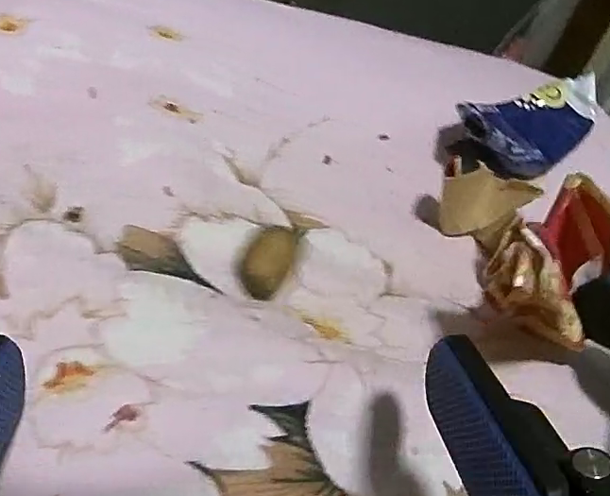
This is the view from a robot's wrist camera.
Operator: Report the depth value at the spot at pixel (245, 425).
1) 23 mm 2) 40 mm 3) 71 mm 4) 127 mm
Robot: 4) 127 mm
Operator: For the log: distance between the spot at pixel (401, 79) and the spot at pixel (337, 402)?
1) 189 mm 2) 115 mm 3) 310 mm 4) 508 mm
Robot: 1) 189 mm
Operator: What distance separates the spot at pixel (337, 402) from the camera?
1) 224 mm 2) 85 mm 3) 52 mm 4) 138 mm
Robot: 4) 138 mm
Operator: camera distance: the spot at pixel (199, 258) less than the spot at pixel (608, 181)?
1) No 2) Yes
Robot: 2) Yes
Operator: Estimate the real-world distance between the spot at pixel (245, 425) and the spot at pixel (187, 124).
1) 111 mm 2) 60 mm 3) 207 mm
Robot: 1) 111 mm
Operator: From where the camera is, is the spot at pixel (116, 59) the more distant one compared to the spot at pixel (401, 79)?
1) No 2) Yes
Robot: 1) No
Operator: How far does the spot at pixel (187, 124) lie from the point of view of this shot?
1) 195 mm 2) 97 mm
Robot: 1) 195 mm
